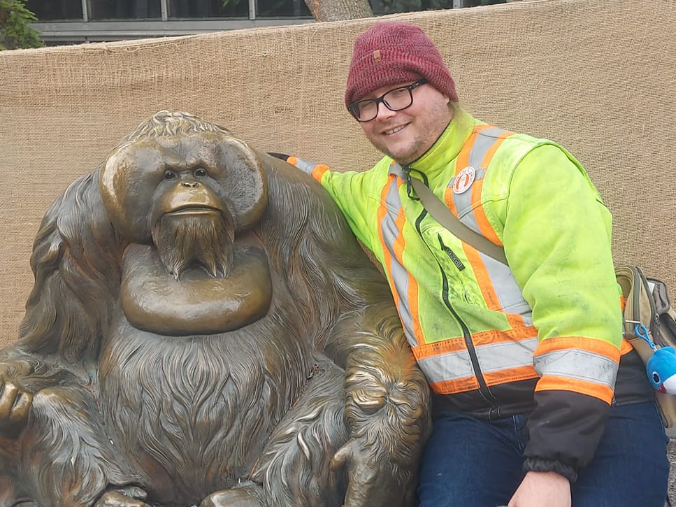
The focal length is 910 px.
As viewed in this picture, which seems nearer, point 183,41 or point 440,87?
point 440,87

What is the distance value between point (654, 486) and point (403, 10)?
180 inches

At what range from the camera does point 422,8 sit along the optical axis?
5833mm

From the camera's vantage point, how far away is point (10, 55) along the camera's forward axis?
3382mm

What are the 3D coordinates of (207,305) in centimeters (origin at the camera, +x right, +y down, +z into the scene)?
(-31, 13, 224)

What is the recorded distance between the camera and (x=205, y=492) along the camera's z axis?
2328 mm

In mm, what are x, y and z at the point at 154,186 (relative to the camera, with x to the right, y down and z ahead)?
(-441, -163, 2250)

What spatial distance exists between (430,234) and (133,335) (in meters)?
0.79

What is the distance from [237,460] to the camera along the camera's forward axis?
2269 mm

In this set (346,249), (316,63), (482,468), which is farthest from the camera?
(316,63)

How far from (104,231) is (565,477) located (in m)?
1.27

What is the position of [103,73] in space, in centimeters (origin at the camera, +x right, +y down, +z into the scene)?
(-83, -64, 332)

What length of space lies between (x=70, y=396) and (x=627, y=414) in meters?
1.36

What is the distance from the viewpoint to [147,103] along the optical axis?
333 centimetres

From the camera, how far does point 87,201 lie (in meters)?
2.35

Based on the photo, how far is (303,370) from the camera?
7.71 ft

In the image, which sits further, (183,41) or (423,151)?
(183,41)

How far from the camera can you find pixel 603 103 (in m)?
2.91

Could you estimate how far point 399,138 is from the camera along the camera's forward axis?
6.83ft

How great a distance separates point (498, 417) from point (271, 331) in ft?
1.99

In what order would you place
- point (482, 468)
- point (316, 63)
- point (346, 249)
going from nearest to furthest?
point (482, 468), point (346, 249), point (316, 63)

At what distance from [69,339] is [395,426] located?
0.93m

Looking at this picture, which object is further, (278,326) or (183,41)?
(183,41)
